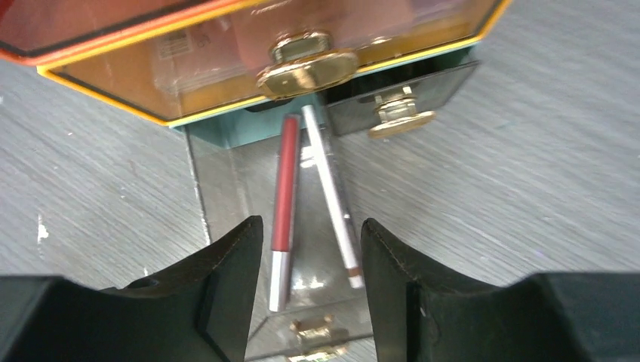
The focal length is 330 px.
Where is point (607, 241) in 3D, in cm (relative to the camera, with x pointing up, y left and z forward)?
(-3.6, -18.6, 20.6)

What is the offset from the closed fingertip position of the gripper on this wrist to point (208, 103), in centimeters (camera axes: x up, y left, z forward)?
(5.9, 5.1, 1.4)

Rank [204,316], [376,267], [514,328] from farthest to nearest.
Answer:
1. [376,267]
2. [204,316]
3. [514,328]

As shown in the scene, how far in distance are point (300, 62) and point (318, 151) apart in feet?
0.371

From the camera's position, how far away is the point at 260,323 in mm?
232

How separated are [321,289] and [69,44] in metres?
0.192

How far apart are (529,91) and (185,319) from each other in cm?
24.8

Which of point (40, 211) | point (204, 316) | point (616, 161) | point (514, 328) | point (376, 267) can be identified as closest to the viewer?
point (514, 328)

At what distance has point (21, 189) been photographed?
0.267 metres

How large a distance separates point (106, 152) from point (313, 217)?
0.575 feet

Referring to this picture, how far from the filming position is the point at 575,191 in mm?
211

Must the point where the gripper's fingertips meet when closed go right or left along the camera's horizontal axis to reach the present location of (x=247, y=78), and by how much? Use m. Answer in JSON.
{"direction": "left", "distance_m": 0.027}

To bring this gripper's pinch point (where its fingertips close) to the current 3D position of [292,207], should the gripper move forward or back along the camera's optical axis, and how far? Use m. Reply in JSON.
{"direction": "forward", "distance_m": 0.076}

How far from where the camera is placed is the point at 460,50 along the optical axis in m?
0.160

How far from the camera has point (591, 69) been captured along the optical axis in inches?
8.47

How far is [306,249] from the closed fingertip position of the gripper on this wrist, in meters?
0.087

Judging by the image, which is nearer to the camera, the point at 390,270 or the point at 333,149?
the point at 390,270

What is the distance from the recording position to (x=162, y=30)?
96 mm

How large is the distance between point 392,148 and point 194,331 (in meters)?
0.189

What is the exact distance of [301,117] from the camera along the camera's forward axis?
9.25 inches

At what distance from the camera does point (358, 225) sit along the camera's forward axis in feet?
0.748

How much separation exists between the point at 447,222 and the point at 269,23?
172mm

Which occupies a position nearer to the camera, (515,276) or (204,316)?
(204,316)

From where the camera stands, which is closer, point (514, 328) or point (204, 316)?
point (514, 328)

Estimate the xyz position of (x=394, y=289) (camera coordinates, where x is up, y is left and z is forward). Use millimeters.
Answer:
(-27, -20, 83)

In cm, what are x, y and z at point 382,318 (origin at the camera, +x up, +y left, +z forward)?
(-4.1, -2.0, 9.9)

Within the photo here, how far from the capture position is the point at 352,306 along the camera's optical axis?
22.4 cm
